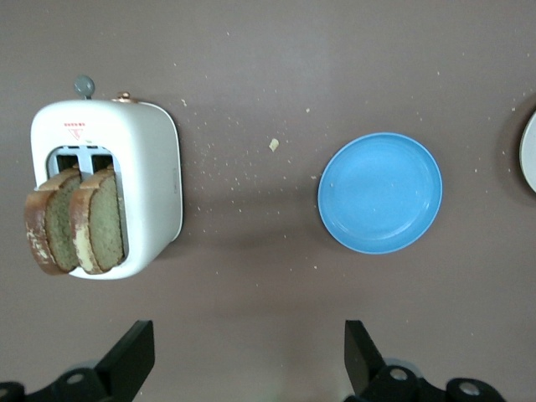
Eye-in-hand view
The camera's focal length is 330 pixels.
For the blue plate, the width is 19.7cm.
Measured from the camera, the slice seen at <48, 234> is 32.8cm away.
The blue plate seen at <380, 190> lies at a distance from the slice seen at <48, 234> of about 46.0cm.
